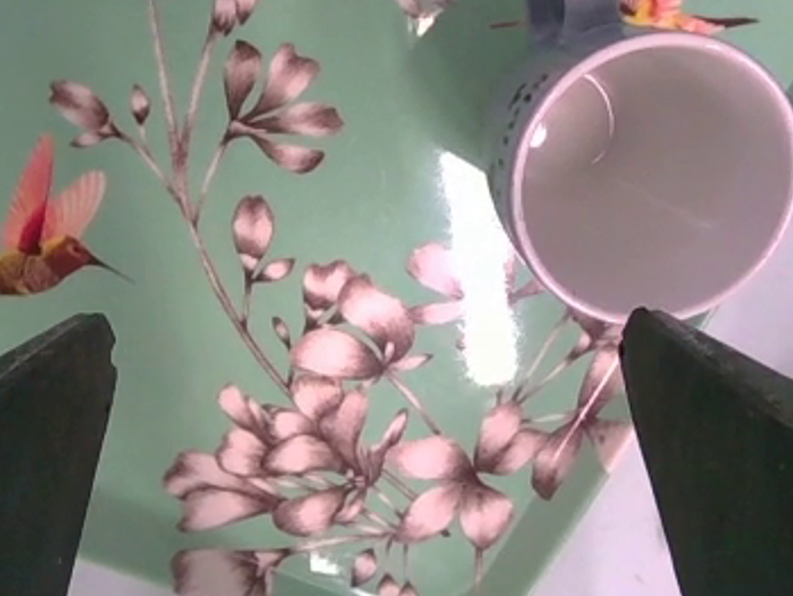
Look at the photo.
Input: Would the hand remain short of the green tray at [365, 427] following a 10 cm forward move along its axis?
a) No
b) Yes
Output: a
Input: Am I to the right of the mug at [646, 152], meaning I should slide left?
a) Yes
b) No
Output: b
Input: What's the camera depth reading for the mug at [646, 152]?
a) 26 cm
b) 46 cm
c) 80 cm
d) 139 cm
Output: a
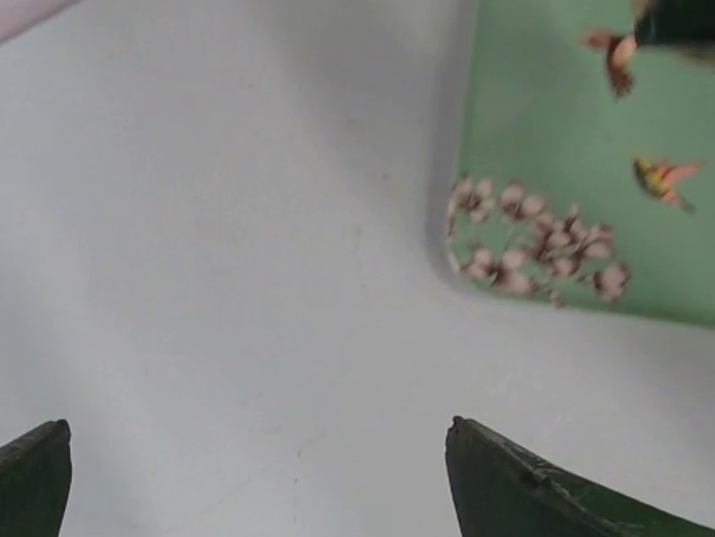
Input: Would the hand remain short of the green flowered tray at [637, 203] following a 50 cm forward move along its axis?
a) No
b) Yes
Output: a
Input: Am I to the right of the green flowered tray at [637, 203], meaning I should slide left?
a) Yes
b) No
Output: b
